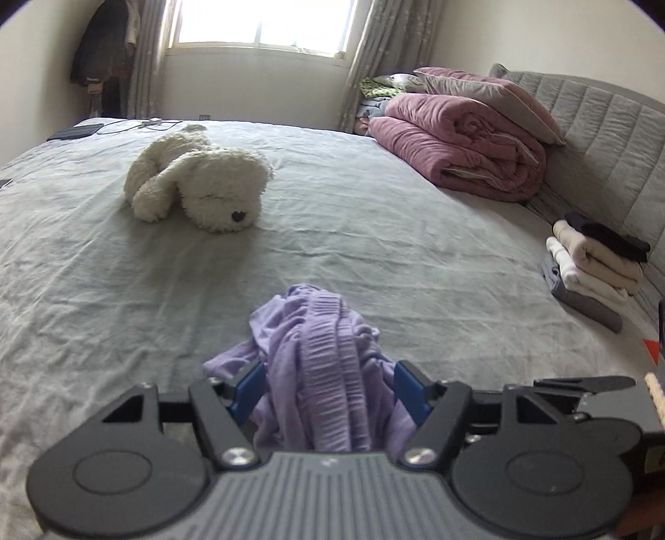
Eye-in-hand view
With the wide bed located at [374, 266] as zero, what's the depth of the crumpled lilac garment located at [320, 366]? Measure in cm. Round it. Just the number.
-23
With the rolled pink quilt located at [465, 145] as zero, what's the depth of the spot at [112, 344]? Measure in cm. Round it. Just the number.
-62
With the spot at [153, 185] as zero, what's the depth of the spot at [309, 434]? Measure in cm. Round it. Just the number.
-22
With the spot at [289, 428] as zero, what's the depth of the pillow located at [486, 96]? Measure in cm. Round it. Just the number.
60
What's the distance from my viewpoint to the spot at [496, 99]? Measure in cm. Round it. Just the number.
74
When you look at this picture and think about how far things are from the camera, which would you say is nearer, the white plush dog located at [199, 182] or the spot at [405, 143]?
white plush dog located at [199, 182]
